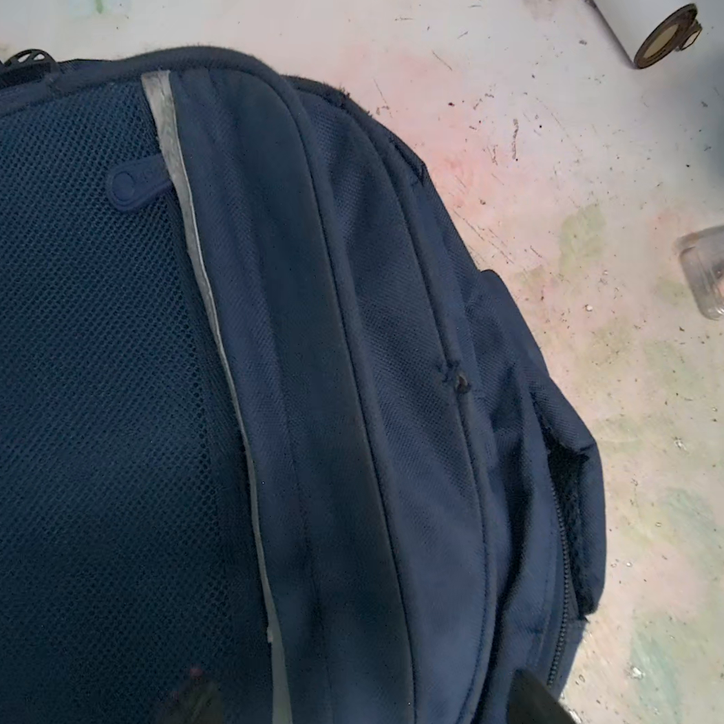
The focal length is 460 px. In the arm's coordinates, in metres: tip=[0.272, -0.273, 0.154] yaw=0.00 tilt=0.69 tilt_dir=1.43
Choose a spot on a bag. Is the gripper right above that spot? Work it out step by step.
Bag: pixel (145, 415)
Spot straight below the gripper: (337, 637)
Offset right in the image ≈ -0.062 m
Offset up in the image ≈ 0.064 m
Image right, in the arm's axes = (cos(yaw), sin(yaw)) = (cos(0.00), sin(0.00)) = (1.000, 0.000)
Image up, in the arm's axes = (-sin(yaw), cos(yaw)) = (0.000, 1.000)
Move = offset right · image right + offset up · image up = -0.062 · (1.000, 0.000) + 0.064 · (0.000, 1.000) = (-0.062, 0.064) m
Target = tip + move = (0.272, -0.273) + (-0.062, 0.064) = (0.210, -0.209) m
Distance to move = √((-0.062)² + 0.064²) = 0.089 m
Lined up (within 0.02 m)? 0.089 ≥ 0.02, so no
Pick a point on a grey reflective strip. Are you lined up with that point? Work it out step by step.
Grey reflective strip: pixel (154, 80)
Spot straight below the gripper: (337, 637)
Offset right in the image ≈ -0.066 m
Offset up in the image ≈ 0.176 m
Image right, in the arm's axes = (cos(yaw), sin(yaw)) = (cos(0.00), sin(0.00)) = (1.000, 0.000)
Image up, in the arm's axes = (-sin(yaw), cos(yaw)) = (0.000, 1.000)
Move = offset right · image right + offset up · image up = -0.066 · (1.000, 0.000) + 0.176 · (0.000, 1.000) = (-0.066, 0.176) m
Target = tip + move = (0.272, -0.273) + (-0.066, 0.176) = (0.206, -0.097) m
Distance to move = √((-0.066)² + 0.176²) = 0.188 m
Lined up (within 0.02 m)? 0.188 ≥ 0.02, so no
